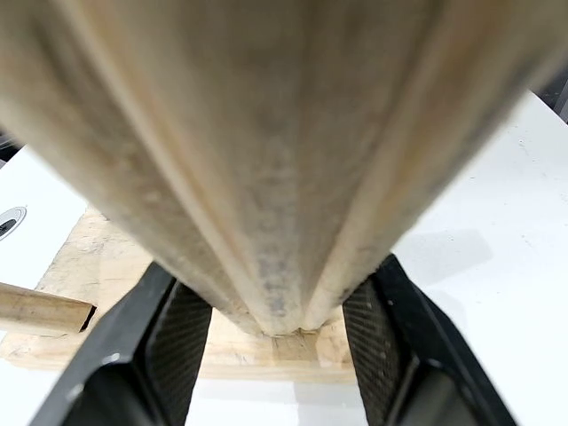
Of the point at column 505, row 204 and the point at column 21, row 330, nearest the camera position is the point at column 21, row 330.
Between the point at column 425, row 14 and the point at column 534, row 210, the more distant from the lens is the point at column 534, row 210.
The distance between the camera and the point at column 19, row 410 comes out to 148 mm.
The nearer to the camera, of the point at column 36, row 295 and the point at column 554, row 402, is the point at column 554, row 402.
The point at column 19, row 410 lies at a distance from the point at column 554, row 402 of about 265 mm.
